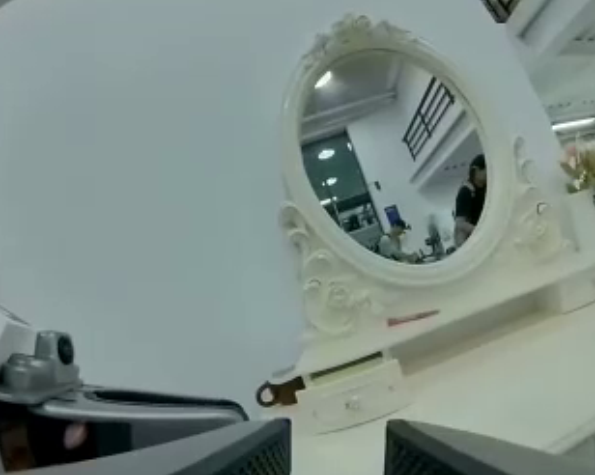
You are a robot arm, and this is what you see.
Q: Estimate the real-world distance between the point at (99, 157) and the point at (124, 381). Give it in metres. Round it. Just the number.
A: 0.63
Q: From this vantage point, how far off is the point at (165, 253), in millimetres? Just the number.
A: 723
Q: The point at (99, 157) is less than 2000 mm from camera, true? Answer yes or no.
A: Yes
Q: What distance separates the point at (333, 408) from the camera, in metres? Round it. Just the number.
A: 0.39
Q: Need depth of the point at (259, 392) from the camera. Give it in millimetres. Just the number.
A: 556
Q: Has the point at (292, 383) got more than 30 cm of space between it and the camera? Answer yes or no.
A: Yes
